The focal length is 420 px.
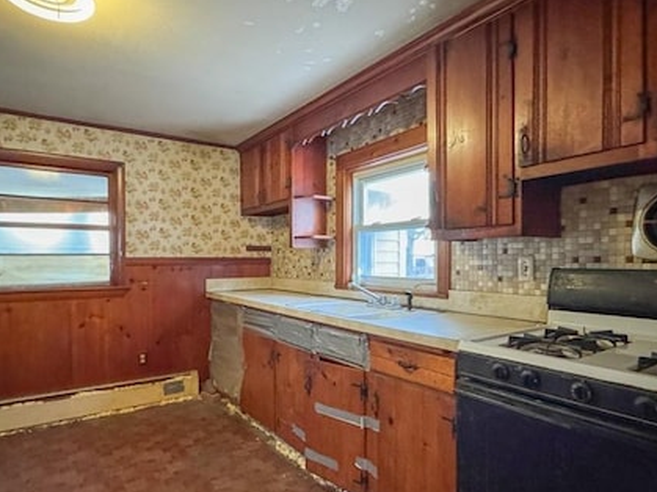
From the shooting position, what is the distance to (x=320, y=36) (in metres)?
2.11

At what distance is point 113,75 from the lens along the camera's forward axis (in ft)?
8.40

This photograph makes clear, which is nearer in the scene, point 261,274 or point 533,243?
point 533,243

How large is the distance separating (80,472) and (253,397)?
3.57 feet

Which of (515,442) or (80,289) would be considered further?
(80,289)

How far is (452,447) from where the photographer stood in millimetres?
1547

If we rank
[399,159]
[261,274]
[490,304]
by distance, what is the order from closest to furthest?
1. [490,304]
2. [399,159]
3. [261,274]

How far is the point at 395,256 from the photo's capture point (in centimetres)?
282

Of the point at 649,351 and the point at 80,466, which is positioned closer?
the point at 649,351

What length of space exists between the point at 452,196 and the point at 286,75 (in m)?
1.29

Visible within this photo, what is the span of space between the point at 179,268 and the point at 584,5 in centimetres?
326

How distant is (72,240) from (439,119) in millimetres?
2906

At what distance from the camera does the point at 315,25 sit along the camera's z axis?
2021 mm

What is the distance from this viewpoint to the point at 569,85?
5.07 ft

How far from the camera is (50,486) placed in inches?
86.0

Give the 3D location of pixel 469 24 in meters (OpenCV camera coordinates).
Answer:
(0.60, -0.94, 1.88)

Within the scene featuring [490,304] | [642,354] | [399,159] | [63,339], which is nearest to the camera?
[642,354]

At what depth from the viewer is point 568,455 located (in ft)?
3.83

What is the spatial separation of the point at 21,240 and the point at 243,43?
231cm

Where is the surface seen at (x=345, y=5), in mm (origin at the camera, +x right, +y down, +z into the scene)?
(73, -1018, 1860)

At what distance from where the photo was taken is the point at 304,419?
2333 millimetres

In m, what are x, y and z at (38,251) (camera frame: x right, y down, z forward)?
(-2.21, 0.05, 3.20)

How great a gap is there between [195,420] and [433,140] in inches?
102
